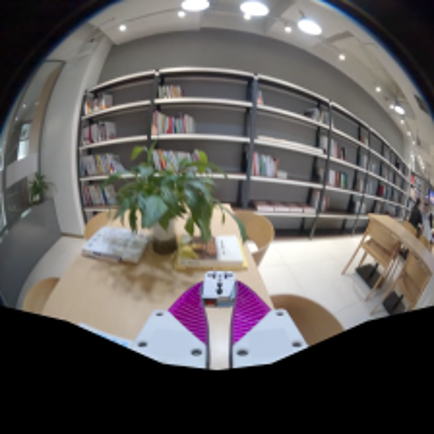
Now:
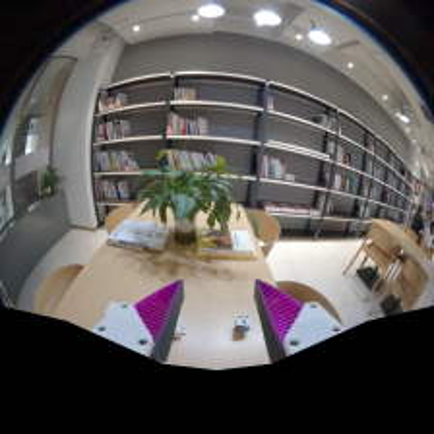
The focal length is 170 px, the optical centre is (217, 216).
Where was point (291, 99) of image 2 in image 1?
[281, 94]
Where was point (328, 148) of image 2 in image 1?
[321, 142]
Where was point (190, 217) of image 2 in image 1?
[164, 224]
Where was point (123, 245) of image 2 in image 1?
[97, 256]
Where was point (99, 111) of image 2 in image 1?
[85, 114]
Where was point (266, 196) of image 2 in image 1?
[258, 195]
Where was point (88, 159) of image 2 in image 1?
[74, 164]
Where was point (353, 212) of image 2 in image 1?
[349, 208]
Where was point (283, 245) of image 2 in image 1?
[278, 245]
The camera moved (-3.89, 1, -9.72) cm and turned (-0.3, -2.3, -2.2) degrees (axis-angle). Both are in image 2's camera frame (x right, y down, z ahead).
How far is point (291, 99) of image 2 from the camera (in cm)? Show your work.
Match in image 1: (281, 94)
Lens distortion: too large to triangulate
Depth by eye ≈ 168.0 cm
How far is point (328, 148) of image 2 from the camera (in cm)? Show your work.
Match in image 1: (321, 142)
Lens distortion: too large to triangulate
Depth by eye ≈ 185.3 cm
